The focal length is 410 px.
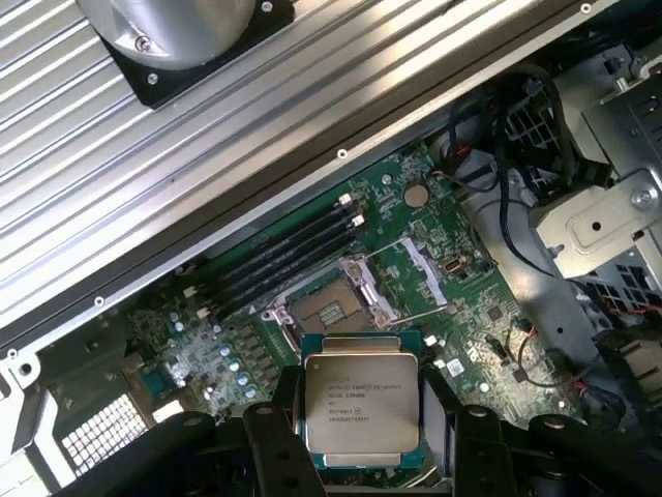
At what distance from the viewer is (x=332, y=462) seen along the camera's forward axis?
135 mm

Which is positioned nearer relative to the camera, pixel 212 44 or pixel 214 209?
pixel 214 209

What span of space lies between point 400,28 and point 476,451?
1.230ft

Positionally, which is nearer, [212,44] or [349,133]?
[349,133]

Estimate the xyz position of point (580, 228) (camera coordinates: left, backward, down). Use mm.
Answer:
(-164, -265, -16)

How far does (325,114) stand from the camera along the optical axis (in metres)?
0.369

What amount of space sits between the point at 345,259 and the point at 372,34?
0.676 feet

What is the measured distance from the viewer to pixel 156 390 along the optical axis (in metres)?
0.342

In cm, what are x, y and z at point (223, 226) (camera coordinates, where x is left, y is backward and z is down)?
(5.1, -19.6, -1.3)

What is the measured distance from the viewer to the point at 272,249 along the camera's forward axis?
346 millimetres

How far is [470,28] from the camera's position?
365mm

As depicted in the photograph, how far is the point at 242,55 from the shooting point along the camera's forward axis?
1.199 ft

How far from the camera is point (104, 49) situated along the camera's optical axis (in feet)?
1.201

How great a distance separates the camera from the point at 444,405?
0.113 metres

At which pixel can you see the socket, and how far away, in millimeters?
(331, 307), 343 millimeters

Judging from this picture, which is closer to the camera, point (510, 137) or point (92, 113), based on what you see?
point (510, 137)

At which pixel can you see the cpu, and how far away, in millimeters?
[361, 407], 136 millimeters

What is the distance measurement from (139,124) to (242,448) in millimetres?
354

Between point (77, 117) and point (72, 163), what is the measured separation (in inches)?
1.64
